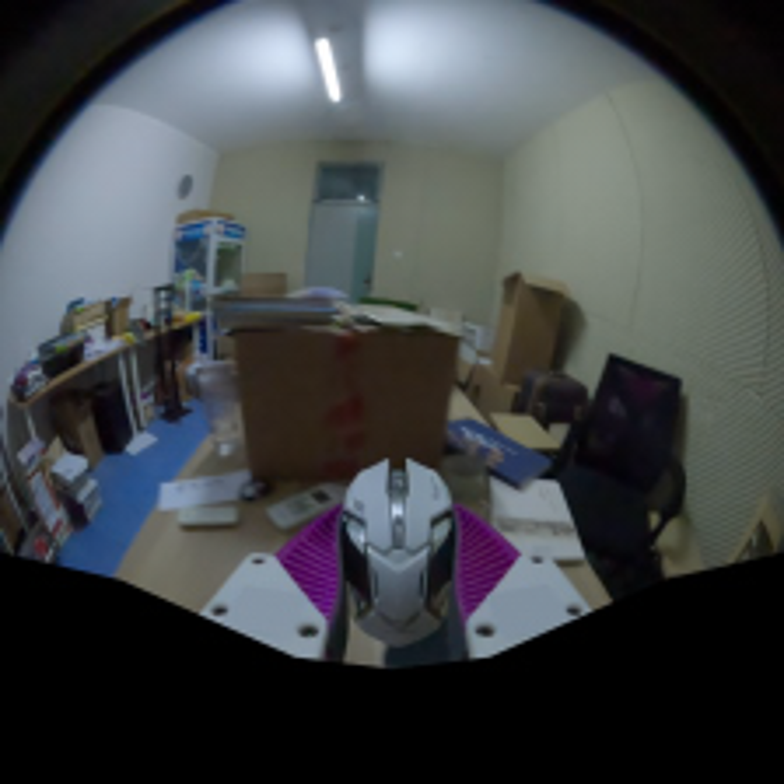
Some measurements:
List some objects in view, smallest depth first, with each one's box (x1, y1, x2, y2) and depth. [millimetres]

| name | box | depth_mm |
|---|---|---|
| wooden desk | [116, 388, 609, 665] | 325 |
| white remote control | [266, 483, 346, 532] | 506 |
| white paper sheet | [490, 480, 584, 560] | 510 |
| white paper sheet | [158, 469, 252, 511] | 528 |
| brown cardboard box | [234, 329, 458, 483] | 539 |
| clear plastic container | [196, 360, 242, 455] | 583 |
| blue book | [448, 420, 550, 486] | 684 |
| black office chair | [546, 354, 686, 598] | 1100 |
| black bag | [514, 371, 588, 427] | 1719 |
| brown cardboard box | [494, 273, 567, 385] | 1964 |
| brown cardboard box | [466, 364, 518, 420] | 2461 |
| brown cardboard box | [238, 273, 287, 298] | 2998 |

